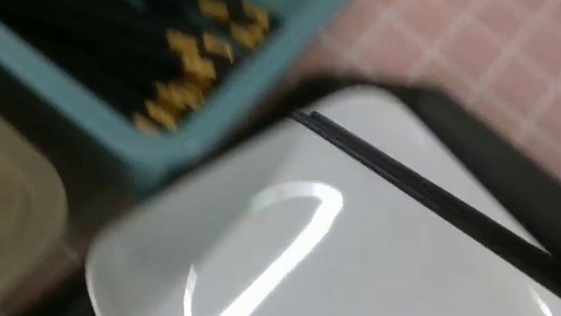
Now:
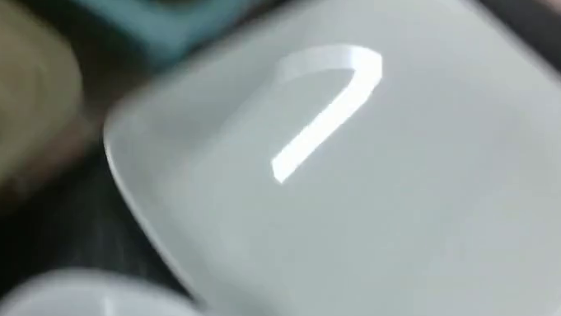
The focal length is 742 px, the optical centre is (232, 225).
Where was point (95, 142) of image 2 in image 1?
[78, 270]
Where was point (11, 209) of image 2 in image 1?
out of view
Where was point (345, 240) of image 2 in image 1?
out of view
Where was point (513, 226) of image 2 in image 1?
out of view
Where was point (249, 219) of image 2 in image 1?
out of view
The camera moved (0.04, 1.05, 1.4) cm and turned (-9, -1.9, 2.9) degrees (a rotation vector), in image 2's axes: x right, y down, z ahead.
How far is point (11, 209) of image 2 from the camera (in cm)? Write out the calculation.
Match in image 1: out of view, so can't triangulate
Estimated depth: about 34.3 cm
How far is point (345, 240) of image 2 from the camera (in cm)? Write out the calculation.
Match in image 1: out of view, so can't triangulate
Estimated depth: about 36.1 cm
